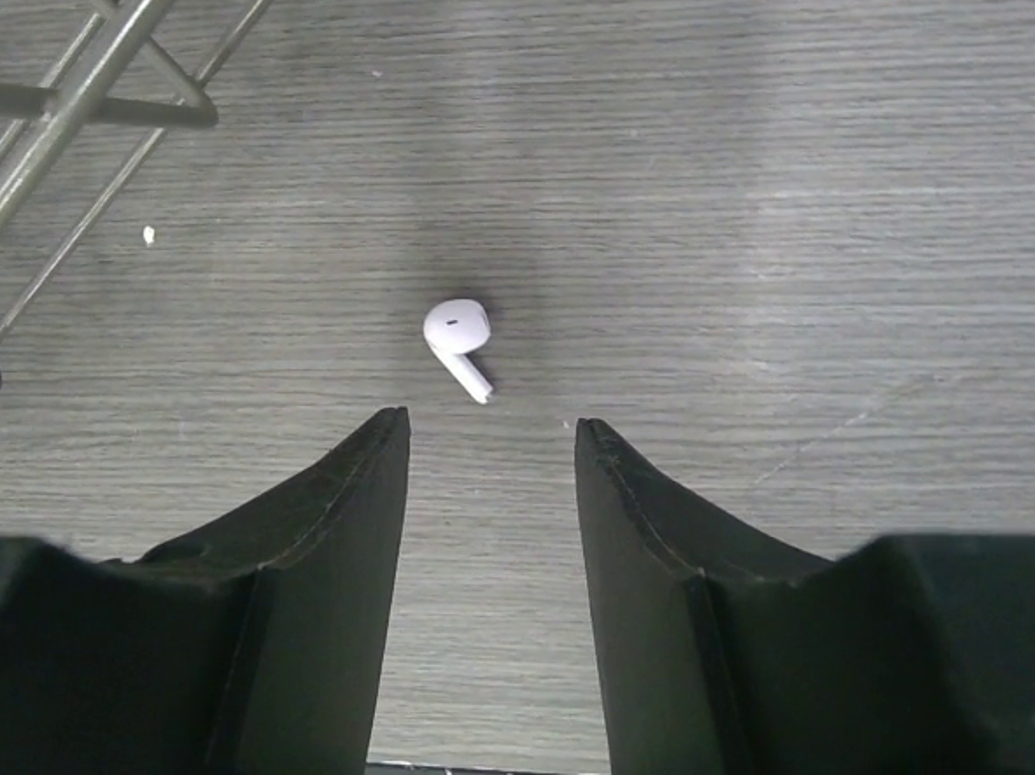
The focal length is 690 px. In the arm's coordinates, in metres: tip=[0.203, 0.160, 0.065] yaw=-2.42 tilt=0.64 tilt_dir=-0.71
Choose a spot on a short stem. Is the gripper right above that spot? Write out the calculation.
Short stem: at (457, 340)
Spot straight below the gripper: (511, 372)
Error right in the picture ≈ -0.014 m
Error up in the picture ≈ 0.012 m
Picture right, in the arm's axes = (cos(yaw), sin(yaw)) = (cos(-2.42), sin(-2.42)) = (-0.751, -0.661)
Picture up, in the arm's axes = (-sin(yaw), cos(yaw)) = (0.661, -0.751)
Move = error right * picture right + error up * picture up = -0.014 * (-0.751, -0.661) + 0.012 * (0.661, -0.751) = (0.018, 0.000) m
New position = tip + move = (0.203, 0.160) + (0.018, 0.000) = (0.221, 0.160) m
Distance to move = sqrt(0.018^2 + 0.000^2) = 0.018 m
Lined up (within 0.02 m)? 0.018 < 0.02, so yes
